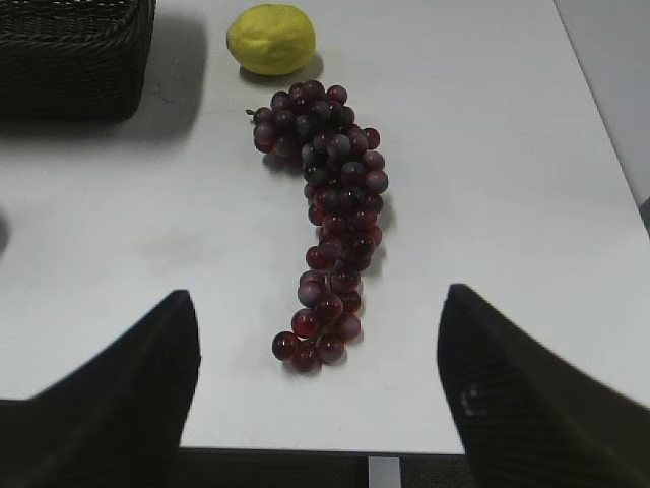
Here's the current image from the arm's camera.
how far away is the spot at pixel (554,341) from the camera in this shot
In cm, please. About 35.4 centimeters.
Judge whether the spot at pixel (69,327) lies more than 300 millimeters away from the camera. Yes.
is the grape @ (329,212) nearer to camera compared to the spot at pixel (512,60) Yes.
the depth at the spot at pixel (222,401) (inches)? About 13.4 inches.
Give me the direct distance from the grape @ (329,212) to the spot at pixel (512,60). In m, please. About 0.311 meters.
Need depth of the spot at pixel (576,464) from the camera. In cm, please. About 6.2 centimeters.
